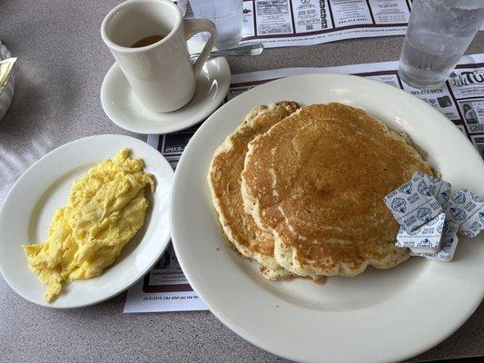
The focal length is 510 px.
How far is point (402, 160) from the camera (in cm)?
45.1
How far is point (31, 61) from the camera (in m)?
0.69
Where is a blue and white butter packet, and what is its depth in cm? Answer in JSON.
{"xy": [413, 203], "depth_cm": 40.6}
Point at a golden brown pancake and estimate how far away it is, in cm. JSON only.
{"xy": [329, 189], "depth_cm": 43.2}
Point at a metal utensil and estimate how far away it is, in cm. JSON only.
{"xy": [236, 51], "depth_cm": 63.3}
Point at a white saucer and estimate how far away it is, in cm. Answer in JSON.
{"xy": [173, 120], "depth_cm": 56.5}
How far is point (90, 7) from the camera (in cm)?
75.3
